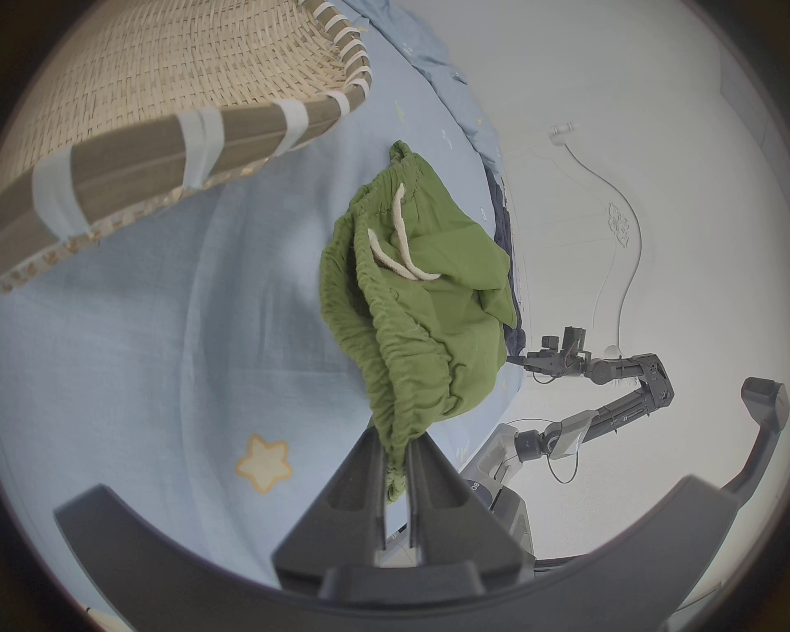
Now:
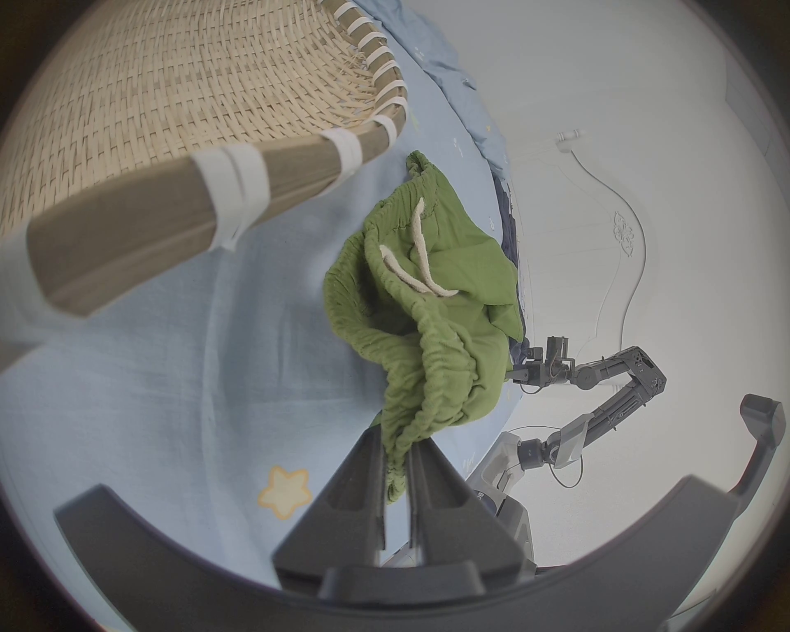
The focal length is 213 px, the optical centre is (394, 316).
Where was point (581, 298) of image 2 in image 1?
[577, 290]
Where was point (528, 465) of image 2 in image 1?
[526, 456]
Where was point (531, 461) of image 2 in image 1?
[529, 453]
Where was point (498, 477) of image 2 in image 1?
[496, 469]
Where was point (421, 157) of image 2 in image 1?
[403, 146]
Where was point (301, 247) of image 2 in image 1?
[284, 224]
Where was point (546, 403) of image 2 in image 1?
[546, 396]
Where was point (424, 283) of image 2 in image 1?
[404, 266]
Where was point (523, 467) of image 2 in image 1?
[521, 458]
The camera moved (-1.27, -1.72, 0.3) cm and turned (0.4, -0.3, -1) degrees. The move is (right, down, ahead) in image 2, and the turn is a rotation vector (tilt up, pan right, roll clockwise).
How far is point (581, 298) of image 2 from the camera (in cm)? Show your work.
In image 1: (577, 290)
Lens distortion: too large to triangulate
Depth by eye ≈ 76.7 cm
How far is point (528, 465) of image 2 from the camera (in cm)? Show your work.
In image 1: (526, 456)
Lens distortion: too large to triangulate
Depth by eye ≈ 44.6 cm
